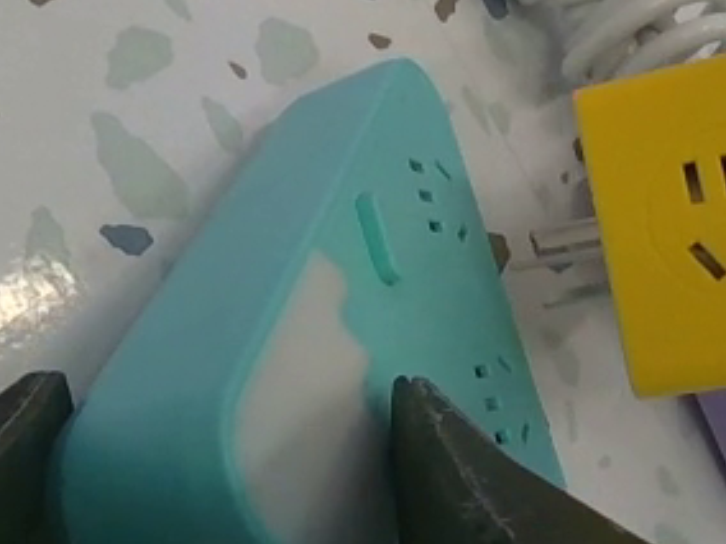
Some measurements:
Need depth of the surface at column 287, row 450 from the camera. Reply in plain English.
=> From the viewpoint of this photo, the surface at column 287, row 450 is 124 millimeters away.
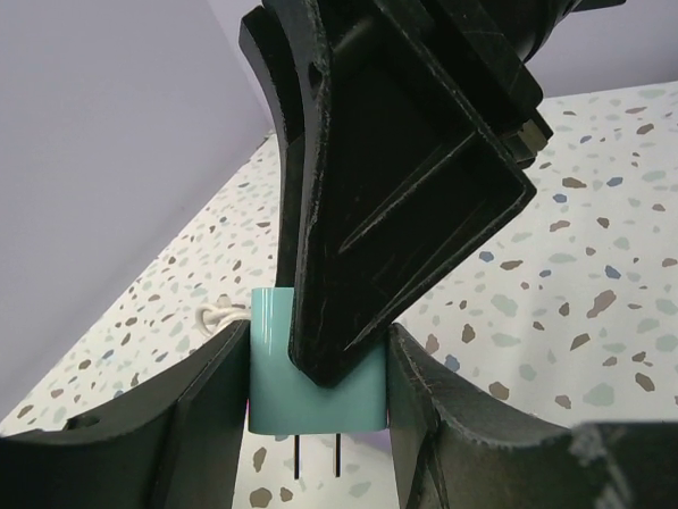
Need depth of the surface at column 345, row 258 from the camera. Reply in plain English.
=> From the viewpoint of this photo, the surface at column 345, row 258 is 119 millimeters away.
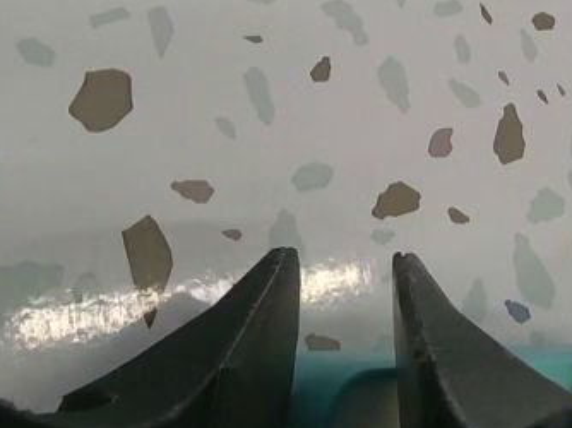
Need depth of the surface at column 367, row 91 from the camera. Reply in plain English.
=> From the viewpoint of this photo, the surface at column 367, row 91 is 214 millimeters away.
